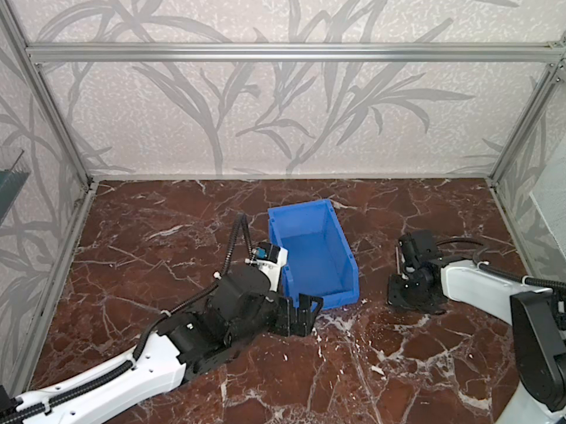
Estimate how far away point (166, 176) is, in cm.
125.4
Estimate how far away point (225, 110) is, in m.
1.113
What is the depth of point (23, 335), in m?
0.982
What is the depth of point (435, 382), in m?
0.875
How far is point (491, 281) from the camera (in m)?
0.601
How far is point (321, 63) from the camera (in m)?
1.014
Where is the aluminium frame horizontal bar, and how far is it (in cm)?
(524, 52), 95.6 cm
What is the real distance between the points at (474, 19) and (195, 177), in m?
0.796
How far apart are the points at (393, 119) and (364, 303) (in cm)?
49.0
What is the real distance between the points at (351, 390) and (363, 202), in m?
0.512
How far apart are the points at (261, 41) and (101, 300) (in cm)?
69.4
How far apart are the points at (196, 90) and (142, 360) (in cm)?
72.6
